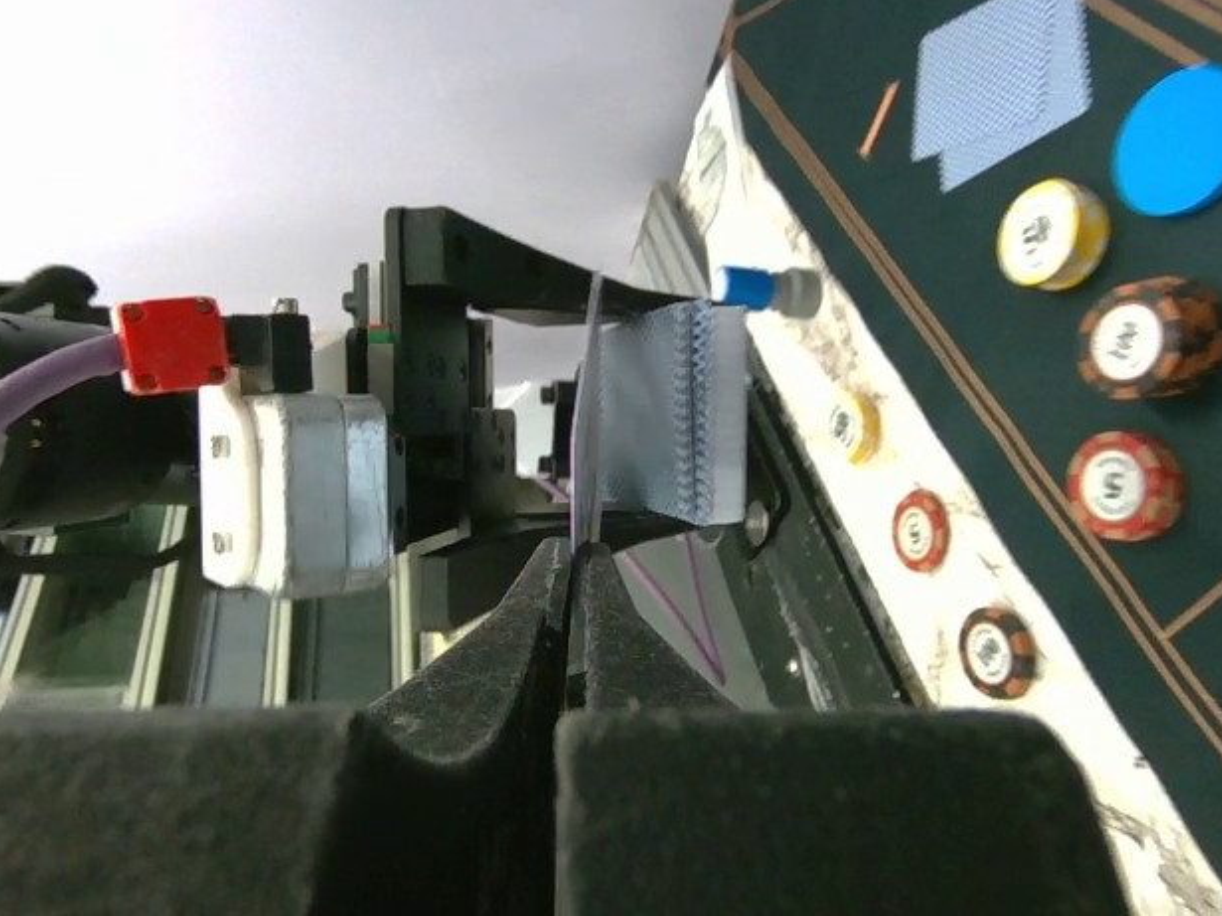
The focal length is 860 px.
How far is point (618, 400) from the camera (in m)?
0.301
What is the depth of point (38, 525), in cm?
21.2
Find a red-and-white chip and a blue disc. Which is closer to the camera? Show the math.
Red-and-white chip: pixel (920, 513), depth ≈ 43.4 cm
Blue disc: pixel (1185, 150), depth ≈ 29.7 cm
Compare the depths: 29.7 < 43.4
Closer to the camera: blue disc
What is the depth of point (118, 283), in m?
0.782
